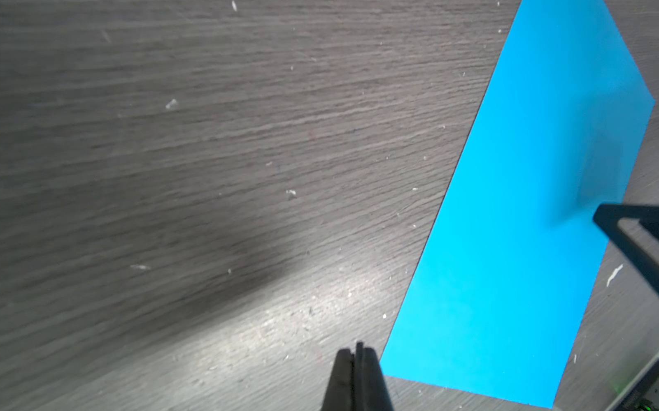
**Say the depth of pixel (155, 206).**
about 10.6 cm

**Depth of pixel (251, 349) from the viewer?**
about 12.5 cm

**Does the camera see pixel (147, 171) at a greater distance than pixel (592, 33)? (yes/no)**
no

**distance camera pixel (231, 21)**
about 10.9 cm

**How far away from the viewer does pixel (318, 29) sit?**
about 12.1 cm

**Looking at this photo, what's the depth of pixel (256, 195)?**
about 11.9 cm

